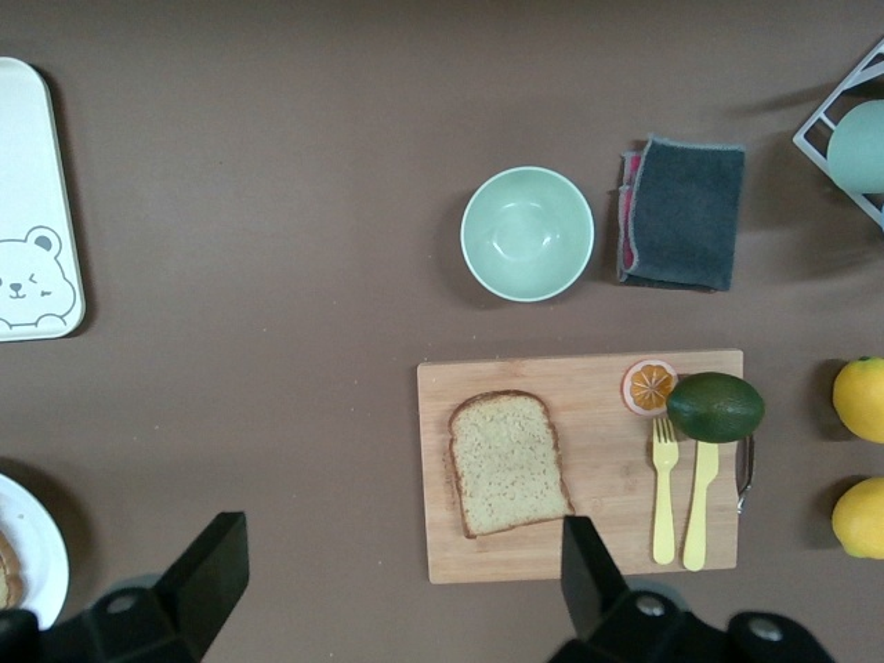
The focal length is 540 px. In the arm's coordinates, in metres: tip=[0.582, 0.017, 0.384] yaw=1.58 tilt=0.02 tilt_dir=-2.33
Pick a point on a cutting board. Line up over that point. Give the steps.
Cutting board: pixel (602, 438)
Going straight down, the gripper lands at: (436, 352)
Error right in the image ≈ 0.169 m
Error up in the image ≈ -0.089 m
Image right, in the arm's axes = (cos(yaw), sin(yaw)) = (cos(1.58), sin(1.58)) = (-0.009, 1.000)
Image up, in the arm's axes = (-sin(yaw), cos(yaw)) = (-1.000, -0.009)
Move = error right × image right + error up × image up = 0.169 × (-0.009, 1.000) + (-0.089) × (-1.000, -0.009) = (0.087, 0.170) m
Goal = tip + move = (0.582, 0.017) + (0.087, 0.170) = (0.669, 0.187) m
Length of the move = √(0.087² + 0.170²) = 0.191 m
Already lined up (within 0.02 m)? 0.191 ≥ 0.02, so no
